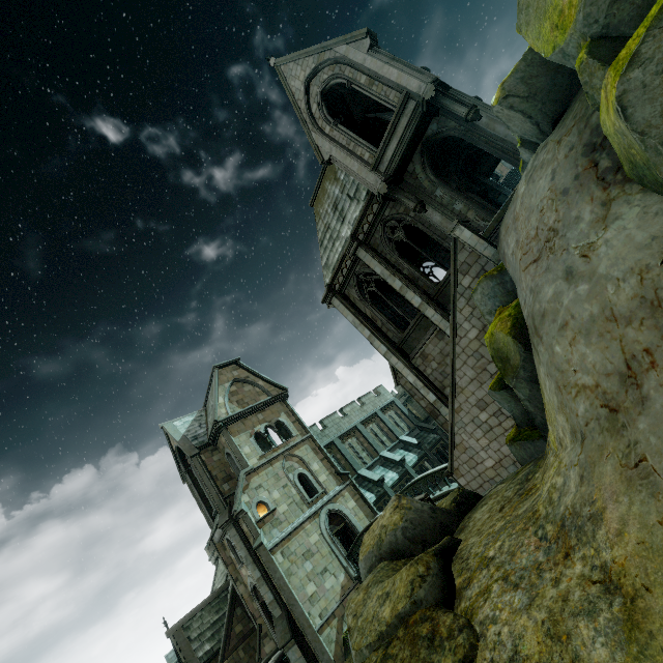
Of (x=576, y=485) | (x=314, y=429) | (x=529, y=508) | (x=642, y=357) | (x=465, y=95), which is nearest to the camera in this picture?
(x=642, y=357)

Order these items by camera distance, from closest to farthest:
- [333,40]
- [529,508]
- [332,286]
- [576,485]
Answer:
[576,485] < [529,508] < [333,40] < [332,286]

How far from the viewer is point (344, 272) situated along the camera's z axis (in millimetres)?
18703

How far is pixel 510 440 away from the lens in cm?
884

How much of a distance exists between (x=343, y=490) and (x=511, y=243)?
2053cm

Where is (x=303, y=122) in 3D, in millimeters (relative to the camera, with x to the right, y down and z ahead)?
(-1456, -10665, 16938)

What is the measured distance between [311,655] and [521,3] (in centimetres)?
2768

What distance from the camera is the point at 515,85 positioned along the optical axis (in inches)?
301

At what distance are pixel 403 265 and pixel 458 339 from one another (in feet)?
17.6

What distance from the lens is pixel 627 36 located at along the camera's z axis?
5.10 meters

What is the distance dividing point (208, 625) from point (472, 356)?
28.0 meters

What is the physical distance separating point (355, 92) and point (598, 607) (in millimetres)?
24161

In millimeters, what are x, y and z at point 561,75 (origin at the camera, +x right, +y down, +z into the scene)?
(5019, -5583, 7219)

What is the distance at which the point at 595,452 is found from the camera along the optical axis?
4.40 metres

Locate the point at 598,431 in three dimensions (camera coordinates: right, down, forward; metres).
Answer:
(3.61, 1.35, 4.48)

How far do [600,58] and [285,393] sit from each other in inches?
1008

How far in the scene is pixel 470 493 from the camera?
964 centimetres

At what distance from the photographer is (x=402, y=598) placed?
566 cm

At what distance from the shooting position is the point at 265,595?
64.3 ft

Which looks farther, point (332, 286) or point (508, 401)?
point (332, 286)

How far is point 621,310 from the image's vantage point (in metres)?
4.59

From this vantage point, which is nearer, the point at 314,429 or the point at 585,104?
the point at 585,104

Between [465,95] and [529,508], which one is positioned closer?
[529,508]
